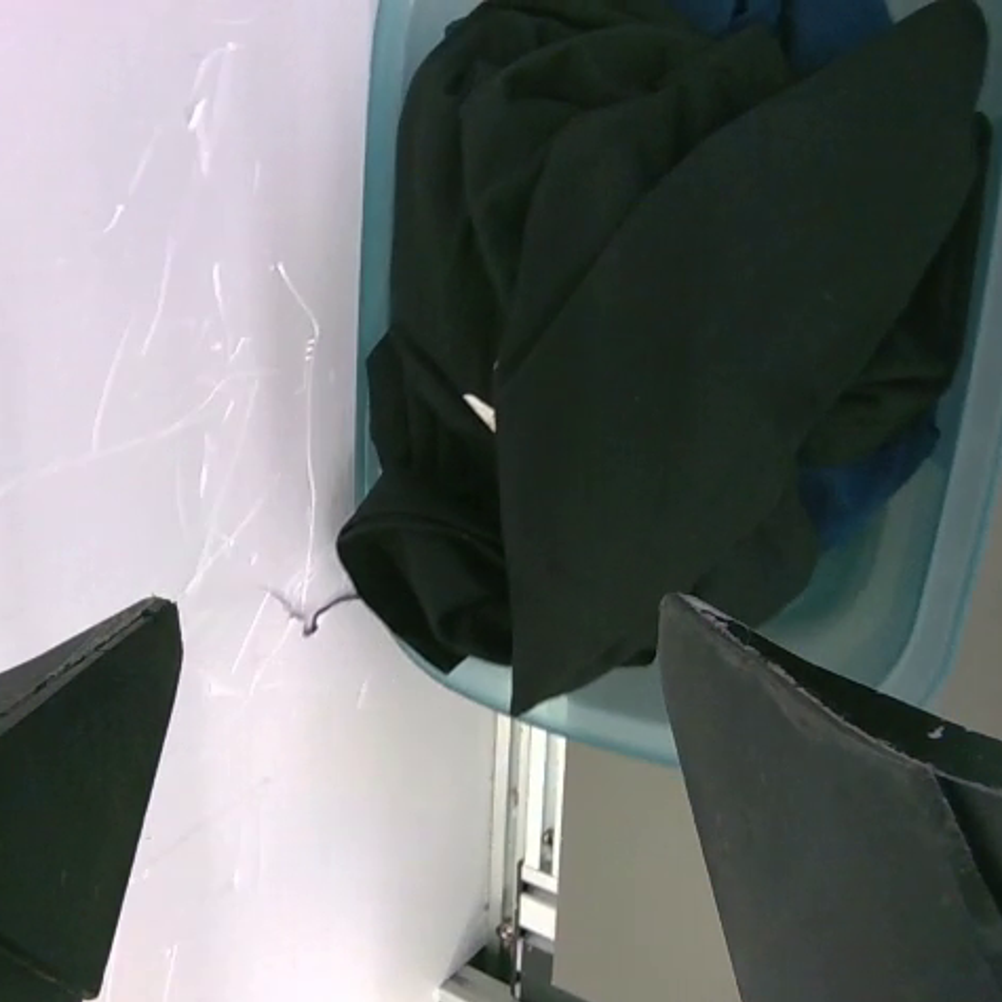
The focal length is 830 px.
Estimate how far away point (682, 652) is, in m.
0.13
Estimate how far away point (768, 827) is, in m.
0.10
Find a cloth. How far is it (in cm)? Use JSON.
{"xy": [663, 243], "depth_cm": 27.0}
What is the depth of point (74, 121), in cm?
26.3
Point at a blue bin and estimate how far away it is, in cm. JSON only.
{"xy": [878, 617], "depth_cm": 29.4}
